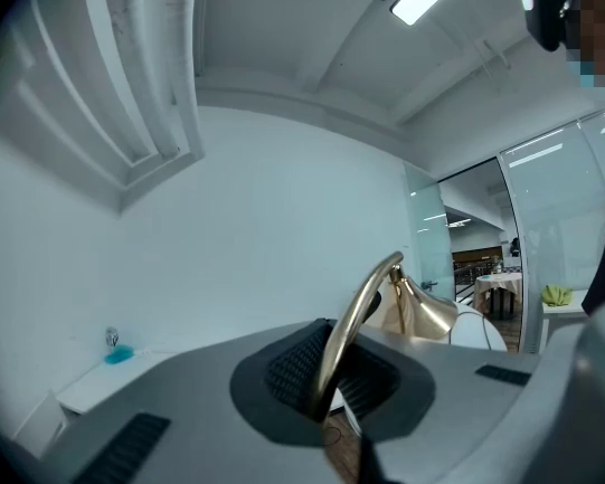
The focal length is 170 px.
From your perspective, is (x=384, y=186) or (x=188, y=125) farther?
(x=384, y=186)

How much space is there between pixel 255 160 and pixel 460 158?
2400 millimetres

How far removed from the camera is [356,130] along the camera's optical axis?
5.473 ft

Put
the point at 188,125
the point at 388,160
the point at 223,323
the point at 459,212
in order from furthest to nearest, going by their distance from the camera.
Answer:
the point at 459,212 → the point at 388,160 → the point at 223,323 → the point at 188,125

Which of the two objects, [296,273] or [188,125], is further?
[296,273]

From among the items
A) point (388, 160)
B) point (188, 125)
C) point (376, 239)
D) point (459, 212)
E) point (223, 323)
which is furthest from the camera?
point (459, 212)

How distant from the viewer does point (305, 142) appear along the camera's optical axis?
1.246m

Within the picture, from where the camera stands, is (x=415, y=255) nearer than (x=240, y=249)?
No

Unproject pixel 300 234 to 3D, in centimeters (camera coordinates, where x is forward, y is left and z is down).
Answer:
(112.1, 1.5, -5.2)

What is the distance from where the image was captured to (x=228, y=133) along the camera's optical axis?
1.051 meters

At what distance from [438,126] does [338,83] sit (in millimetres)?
1524

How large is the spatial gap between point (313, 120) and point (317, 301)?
66.43 inches

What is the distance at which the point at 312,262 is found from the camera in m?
1.123

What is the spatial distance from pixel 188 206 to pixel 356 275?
122.3 cm

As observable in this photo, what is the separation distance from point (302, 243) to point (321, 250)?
0.479 ft

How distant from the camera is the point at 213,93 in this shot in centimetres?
116.4

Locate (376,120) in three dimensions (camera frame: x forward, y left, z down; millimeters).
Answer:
(1798, -951, -1634)

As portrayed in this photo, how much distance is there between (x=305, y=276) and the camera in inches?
43.01

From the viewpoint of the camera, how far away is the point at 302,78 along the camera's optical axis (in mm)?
1360

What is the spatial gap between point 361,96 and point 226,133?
192.8 cm

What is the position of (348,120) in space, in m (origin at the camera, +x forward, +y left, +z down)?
(1.668, -0.514, -1.448)

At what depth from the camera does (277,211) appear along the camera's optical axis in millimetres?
1095

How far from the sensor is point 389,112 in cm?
191.6
